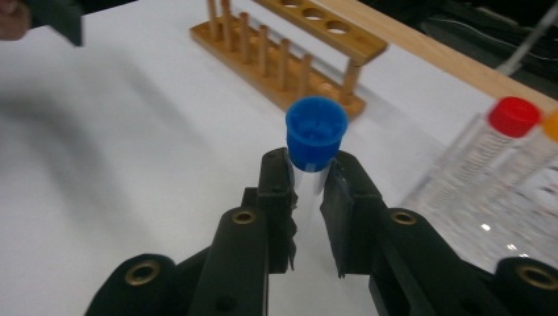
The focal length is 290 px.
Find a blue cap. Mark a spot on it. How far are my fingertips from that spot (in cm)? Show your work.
Where the fingertips would meet: pixel (301, 174), depth: about 11.2 cm
Blue cap: pixel (316, 116), depth: about 7.6 cm
Forward = object depth - fingertip depth = 7.6 - 11.2 = -3.6 cm
Right of the fingertips: about 0.1 cm
Down from the fingertips: about -1.7 cm
Total distance = sqrt(forward^2 + right^2 + down^2) = sqrt((-3.6)^2 + 0.1^2 + (-1.7)^2) = 4.0 cm
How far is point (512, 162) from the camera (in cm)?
17.9
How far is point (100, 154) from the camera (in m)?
0.267
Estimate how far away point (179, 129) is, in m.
0.290
